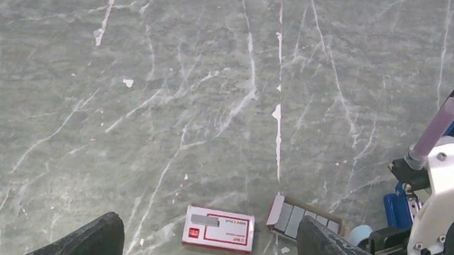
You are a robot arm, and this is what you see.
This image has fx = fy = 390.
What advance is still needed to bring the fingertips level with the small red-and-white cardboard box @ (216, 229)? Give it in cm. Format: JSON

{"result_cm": 12.3}

